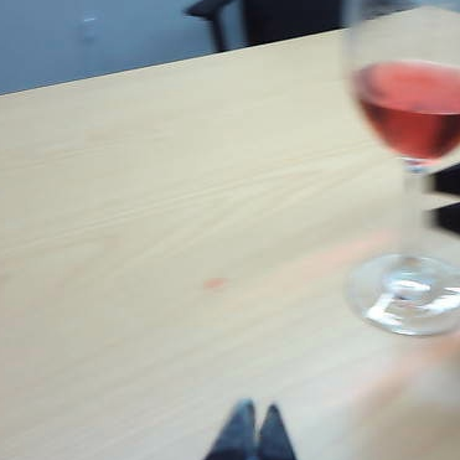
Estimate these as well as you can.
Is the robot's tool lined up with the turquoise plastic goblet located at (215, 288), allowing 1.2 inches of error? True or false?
Can't see any turquoise plastic goblet.
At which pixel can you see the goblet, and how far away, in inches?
(427, 112), 9.3 inches
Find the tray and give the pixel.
Not in this picture.
